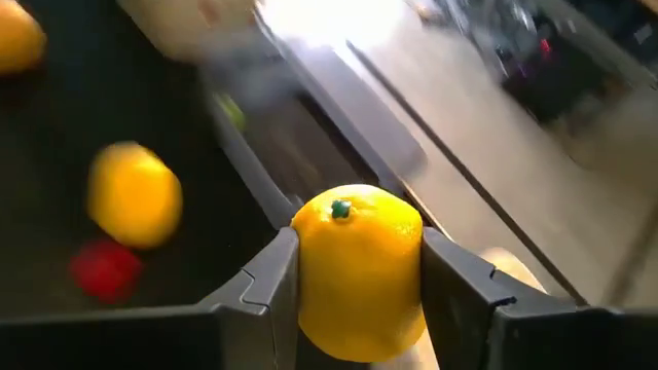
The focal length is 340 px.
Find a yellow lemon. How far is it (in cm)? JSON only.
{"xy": [136, 196], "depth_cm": 23.6}
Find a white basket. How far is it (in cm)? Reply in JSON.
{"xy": [175, 22], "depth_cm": 34.1}
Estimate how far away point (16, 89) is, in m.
0.286
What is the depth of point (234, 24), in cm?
39.3
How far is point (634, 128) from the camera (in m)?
2.817
